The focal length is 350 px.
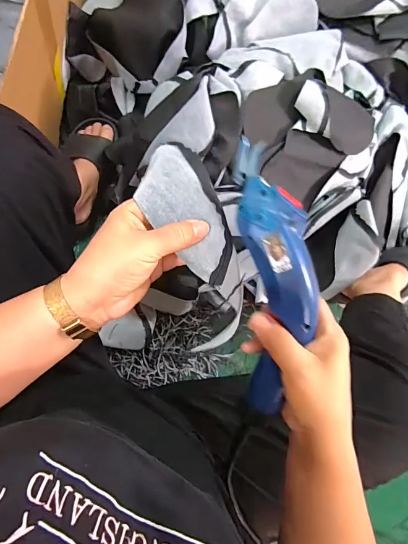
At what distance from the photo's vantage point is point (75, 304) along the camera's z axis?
26.4cm

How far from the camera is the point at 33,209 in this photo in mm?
342

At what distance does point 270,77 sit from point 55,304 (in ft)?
1.865

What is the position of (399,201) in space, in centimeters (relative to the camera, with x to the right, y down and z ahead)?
(43.8, -15.9, 80.5)

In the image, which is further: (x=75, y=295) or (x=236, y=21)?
(x=236, y=21)

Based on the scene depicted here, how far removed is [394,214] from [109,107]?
0.683 metres

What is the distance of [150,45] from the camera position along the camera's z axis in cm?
66.0

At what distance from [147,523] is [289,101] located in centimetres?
65.3

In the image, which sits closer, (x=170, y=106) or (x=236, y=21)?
(x=170, y=106)

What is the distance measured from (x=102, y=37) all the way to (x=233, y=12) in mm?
265

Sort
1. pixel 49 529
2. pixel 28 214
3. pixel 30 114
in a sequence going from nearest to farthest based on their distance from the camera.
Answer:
pixel 49 529 < pixel 28 214 < pixel 30 114

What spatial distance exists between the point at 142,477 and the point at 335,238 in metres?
0.628

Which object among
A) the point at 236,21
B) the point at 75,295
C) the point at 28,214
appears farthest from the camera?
the point at 236,21

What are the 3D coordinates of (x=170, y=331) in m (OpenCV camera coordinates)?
(-0.072, 0.124, 0.727)

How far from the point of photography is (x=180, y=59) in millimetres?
676

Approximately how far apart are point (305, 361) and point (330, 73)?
0.665 meters

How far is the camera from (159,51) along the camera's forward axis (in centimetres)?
66.2

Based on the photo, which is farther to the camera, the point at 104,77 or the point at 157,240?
the point at 104,77

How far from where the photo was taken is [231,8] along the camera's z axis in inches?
26.84

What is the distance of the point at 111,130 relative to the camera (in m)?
0.718

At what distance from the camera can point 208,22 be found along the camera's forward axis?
2.223ft

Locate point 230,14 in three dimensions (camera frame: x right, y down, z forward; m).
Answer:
(0.052, -0.515, 0.686)

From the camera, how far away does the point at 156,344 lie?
0.723 metres
